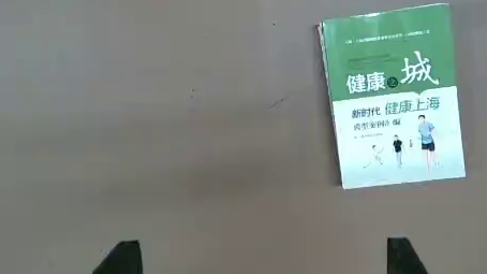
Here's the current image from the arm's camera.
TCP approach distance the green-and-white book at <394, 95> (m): 0.424
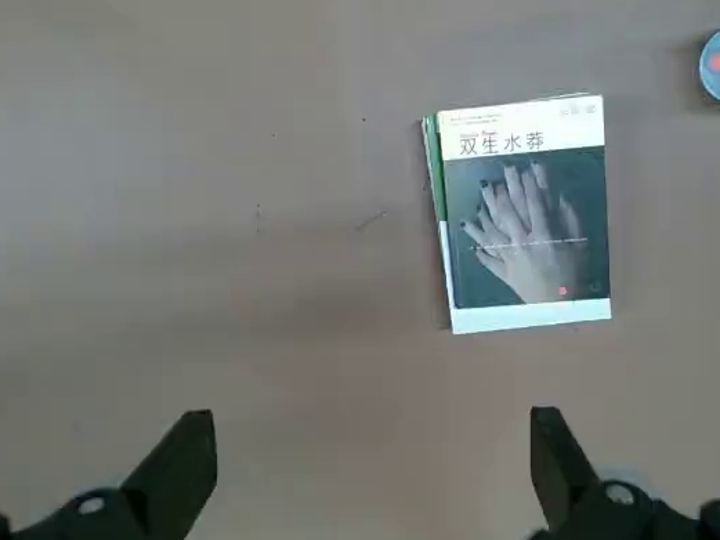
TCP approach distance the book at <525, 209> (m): 0.406
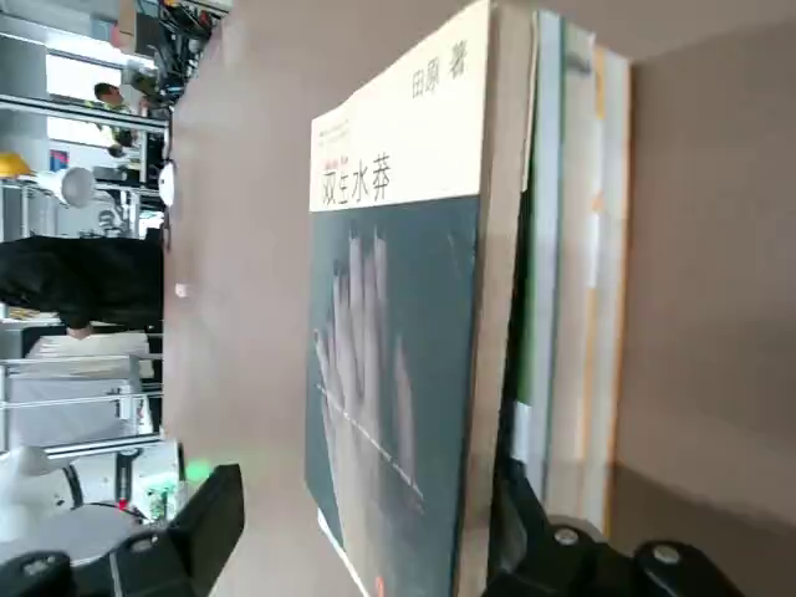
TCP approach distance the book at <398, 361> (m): 0.022
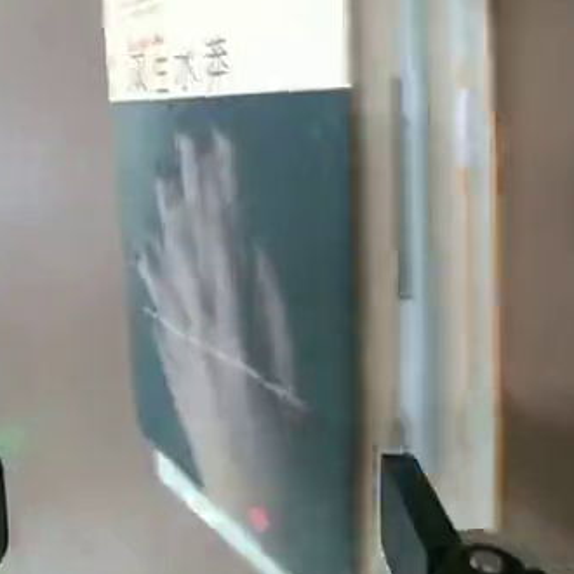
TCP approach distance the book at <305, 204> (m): 0.042
